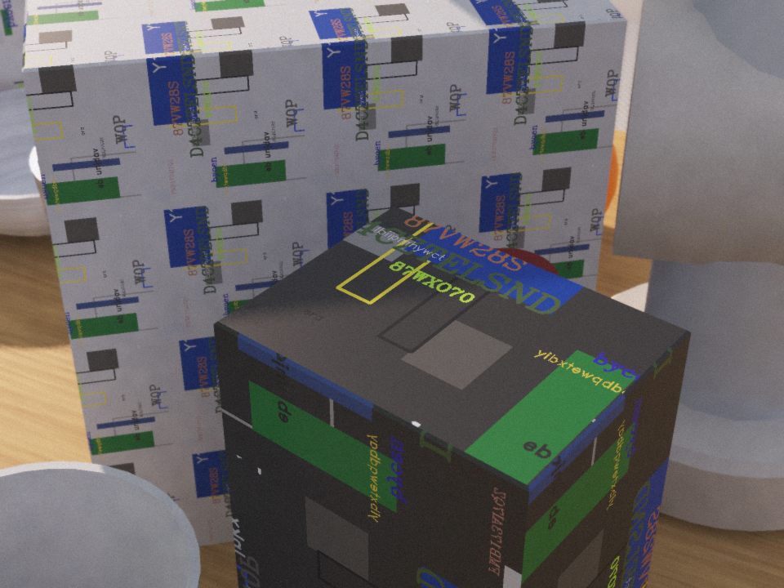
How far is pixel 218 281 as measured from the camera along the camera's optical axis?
408mm

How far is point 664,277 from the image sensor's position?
18.67 inches

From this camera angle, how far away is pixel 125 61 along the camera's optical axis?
1.180ft

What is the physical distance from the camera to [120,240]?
0.392m

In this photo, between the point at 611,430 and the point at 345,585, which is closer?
the point at 611,430

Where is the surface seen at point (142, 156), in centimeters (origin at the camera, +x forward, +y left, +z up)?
(37.7, 7.4, 4.1)

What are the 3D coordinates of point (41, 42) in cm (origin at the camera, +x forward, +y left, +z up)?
(36.9, 10.1, 7.2)

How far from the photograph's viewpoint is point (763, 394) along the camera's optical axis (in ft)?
1.554

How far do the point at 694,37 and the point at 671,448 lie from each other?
0.492 ft

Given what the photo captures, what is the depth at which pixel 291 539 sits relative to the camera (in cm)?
33.5

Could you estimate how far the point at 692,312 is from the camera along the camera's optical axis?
0.465m

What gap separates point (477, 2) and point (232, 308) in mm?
124

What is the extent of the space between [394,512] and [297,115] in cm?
13.5

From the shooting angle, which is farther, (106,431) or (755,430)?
(755,430)

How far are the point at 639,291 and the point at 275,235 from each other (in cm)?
20.5

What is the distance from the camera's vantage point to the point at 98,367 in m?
0.417

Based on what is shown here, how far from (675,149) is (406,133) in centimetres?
9.0

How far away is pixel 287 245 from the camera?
1.331 ft

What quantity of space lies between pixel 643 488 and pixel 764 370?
0.523ft

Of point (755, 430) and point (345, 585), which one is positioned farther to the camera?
point (755, 430)

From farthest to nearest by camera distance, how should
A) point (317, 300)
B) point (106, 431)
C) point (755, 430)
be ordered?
point (755, 430) > point (106, 431) > point (317, 300)

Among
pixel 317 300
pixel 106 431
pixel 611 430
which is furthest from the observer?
pixel 106 431

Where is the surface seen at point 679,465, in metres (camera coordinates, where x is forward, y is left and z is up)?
(0.468, -0.105, -0.063)
